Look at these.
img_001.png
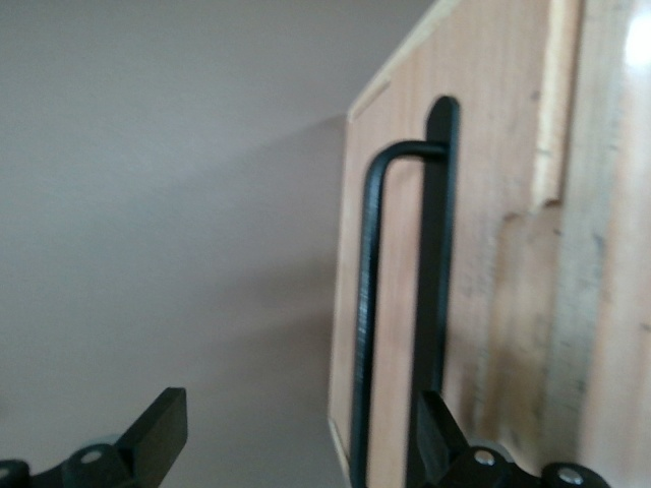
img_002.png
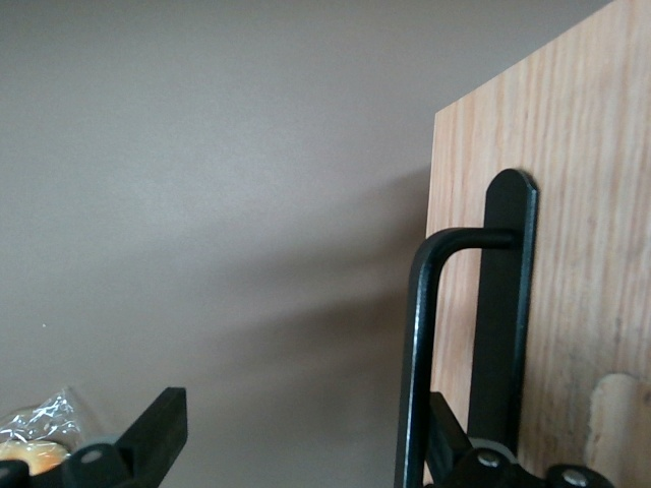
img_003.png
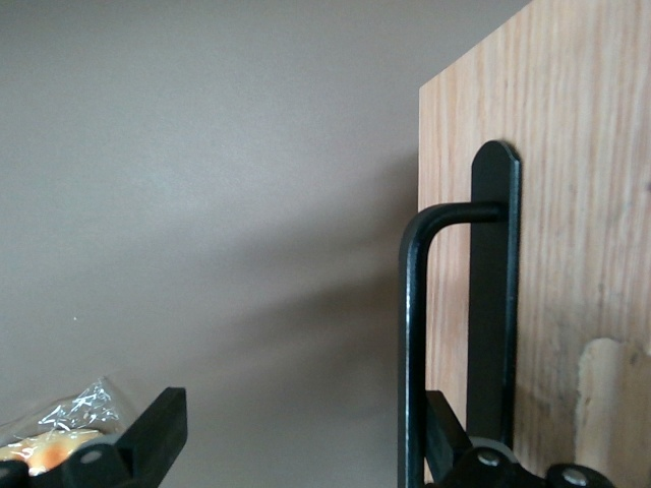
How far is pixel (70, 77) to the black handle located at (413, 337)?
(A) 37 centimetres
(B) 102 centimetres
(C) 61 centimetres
A
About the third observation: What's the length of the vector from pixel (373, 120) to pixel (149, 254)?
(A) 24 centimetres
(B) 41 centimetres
A
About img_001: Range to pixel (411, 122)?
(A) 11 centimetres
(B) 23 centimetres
B
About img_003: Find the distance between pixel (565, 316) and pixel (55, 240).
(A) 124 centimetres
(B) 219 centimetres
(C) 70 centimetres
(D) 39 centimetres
D
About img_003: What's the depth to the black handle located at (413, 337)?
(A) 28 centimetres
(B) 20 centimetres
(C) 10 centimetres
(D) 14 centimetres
D
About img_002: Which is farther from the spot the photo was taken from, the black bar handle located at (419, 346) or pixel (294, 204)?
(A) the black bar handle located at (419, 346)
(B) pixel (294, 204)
B
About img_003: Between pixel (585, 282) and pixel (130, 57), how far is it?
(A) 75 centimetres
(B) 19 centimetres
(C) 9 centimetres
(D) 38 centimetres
D
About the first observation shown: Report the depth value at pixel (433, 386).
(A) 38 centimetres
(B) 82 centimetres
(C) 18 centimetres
C
